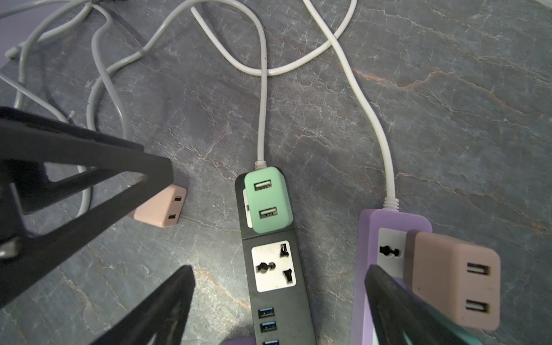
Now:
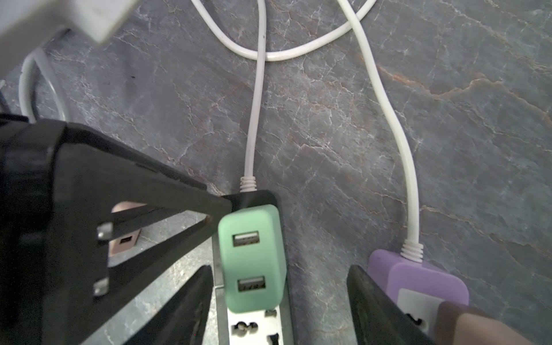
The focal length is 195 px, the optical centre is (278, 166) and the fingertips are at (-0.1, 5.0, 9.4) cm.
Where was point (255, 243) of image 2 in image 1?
[269, 187]
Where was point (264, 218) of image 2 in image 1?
[274, 172]
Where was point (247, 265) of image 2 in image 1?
[264, 201]
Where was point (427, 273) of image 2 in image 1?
[399, 215]
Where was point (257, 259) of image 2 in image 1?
[271, 197]
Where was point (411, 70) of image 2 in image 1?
[381, 71]
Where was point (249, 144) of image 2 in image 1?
[260, 137]
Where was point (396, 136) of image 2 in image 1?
[371, 121]
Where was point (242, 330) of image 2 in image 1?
[264, 269]
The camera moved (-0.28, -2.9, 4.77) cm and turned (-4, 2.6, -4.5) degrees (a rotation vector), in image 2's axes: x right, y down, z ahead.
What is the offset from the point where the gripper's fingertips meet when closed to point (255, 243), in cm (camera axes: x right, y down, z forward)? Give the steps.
Match in image 1: (269, 187)
Lens distortion: small
With the camera's turn undone = (269, 187) rotated by (4, -2.6, 4.5) degrees = (259, 172)
Shift in y = 172 - 243 = -71 px
Pixels from centre = 172 - 166 = 6 px
Depth = (focal length * move down - pixels from centre * move ahead) / shift = (195 * (-2.9) - 6 * 4.77) / (-71) = (-565.5 - 28.62) / (-71) = -594.12 / (-71) = 8.4 cm
Right of the camera: about -1.0 cm
Down from the camera: about 3.1 cm
From the fingertips = (right, down, depth) - fingertips = (-1.0, 3.1, 8.4) - (-0.1, 5.0, 9.4) = (-0.9, -1.9, -1.0) cm
Between the fingers? no
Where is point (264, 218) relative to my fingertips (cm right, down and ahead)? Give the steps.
Match in image 1: (274, 172)
Lens distortion: small
With the camera's turn undone = (274, 172) rotated by (4, -2.6, 4.5) degrees = (265, 158)
Shift in y = 158 - 218 = -60 px
Pixels from centre = 158 - 166 = -8 px
Depth = (focal length * move down - pixels from centre * move ahead) / shift = (195 * (-2.9) - (-8) * 4.77) / (-60) = (-565.5 - (-38.16)) / (-60) = -527.34 / (-60) = 8.8 cm
Right of the camera: about -0.6 cm
Down from the camera: about 2.2 cm
From the fingertips = (right, down, depth) - fingertips = (-0.6, 2.2, 8.8) - (-0.1, 5.0, 9.4) = (-0.5, -2.8, -0.6) cm
Between the fingers? no
